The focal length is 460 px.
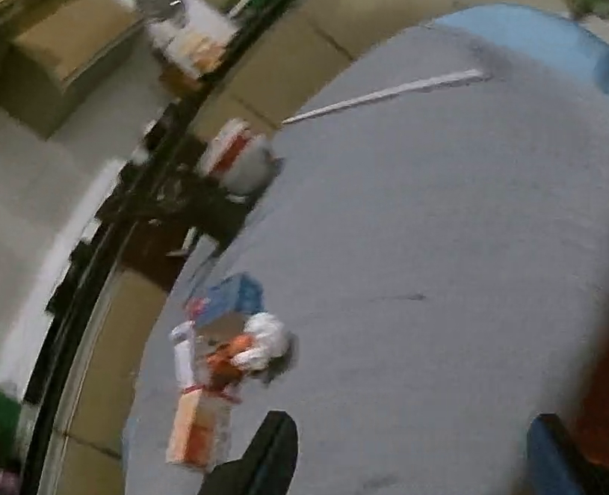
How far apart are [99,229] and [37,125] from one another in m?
0.65

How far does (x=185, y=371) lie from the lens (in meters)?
0.50

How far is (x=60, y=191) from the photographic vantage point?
1.68m

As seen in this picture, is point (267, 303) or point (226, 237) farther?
point (226, 237)

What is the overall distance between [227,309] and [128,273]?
2.158 feet

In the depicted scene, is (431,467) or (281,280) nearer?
(431,467)

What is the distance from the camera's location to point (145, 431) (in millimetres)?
654

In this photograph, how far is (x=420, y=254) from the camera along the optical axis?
33.9 cm

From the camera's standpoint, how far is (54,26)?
1601mm

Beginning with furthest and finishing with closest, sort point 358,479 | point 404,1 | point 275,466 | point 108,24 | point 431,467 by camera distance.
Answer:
point 108,24 → point 404,1 → point 358,479 → point 431,467 → point 275,466

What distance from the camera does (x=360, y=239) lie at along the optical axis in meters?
0.42

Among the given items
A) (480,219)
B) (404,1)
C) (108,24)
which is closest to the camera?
(480,219)

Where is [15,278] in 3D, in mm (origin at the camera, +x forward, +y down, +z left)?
(1381, 73, 1030)

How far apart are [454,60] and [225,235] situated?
452 mm

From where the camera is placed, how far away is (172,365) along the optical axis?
69.2cm

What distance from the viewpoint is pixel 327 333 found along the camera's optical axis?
0.38 metres

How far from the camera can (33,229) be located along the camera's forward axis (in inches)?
59.67

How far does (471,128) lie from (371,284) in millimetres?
164

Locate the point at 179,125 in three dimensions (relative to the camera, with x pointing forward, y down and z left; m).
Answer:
(1.449, -0.403, 0.423)

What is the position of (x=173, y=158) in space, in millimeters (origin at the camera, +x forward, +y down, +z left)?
(1351, -274, 406)

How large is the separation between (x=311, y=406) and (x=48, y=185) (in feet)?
5.64

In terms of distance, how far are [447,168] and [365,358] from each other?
0.17 metres

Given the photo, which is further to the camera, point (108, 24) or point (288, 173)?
point (108, 24)
